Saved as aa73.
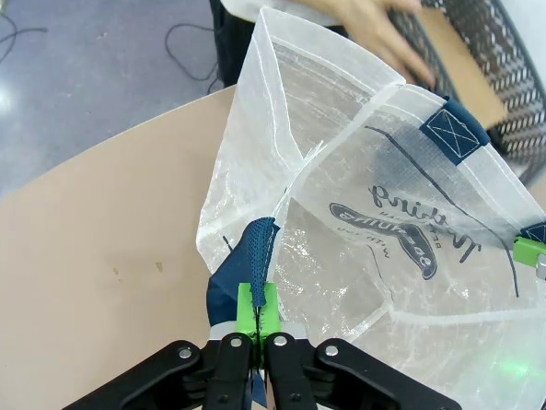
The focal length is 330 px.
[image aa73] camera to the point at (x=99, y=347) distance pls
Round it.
The camera is 37 centimeters from the point at (x=99, y=347).

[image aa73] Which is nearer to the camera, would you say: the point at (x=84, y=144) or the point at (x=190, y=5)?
The point at (x=84, y=144) is nearer the lens.

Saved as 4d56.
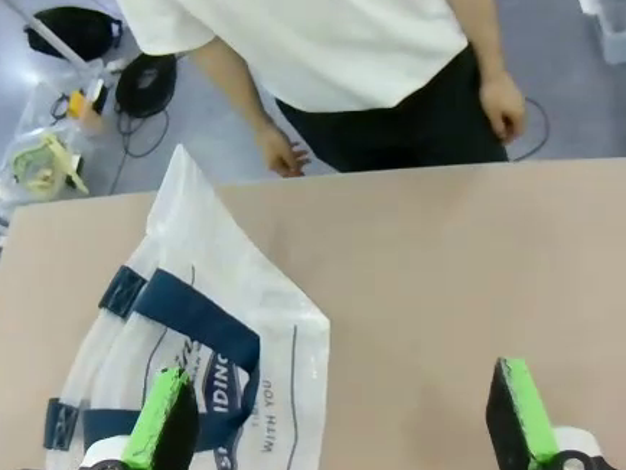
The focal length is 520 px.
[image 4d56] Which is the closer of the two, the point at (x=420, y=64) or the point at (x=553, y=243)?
Looks like the point at (x=553, y=243).

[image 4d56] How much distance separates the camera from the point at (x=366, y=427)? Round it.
Around 53 centimeters.

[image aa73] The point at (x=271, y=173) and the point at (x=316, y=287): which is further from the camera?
the point at (x=316, y=287)

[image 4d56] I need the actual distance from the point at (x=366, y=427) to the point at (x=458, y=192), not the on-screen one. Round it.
Around 28 centimeters, point to point.

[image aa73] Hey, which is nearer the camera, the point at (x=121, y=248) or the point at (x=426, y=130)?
The point at (x=426, y=130), it seems.

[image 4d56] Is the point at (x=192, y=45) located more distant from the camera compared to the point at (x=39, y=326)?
no

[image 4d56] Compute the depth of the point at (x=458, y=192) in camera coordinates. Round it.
About 59 centimeters.

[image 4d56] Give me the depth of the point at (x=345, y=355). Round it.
It's roughly 57 centimeters from the lens.

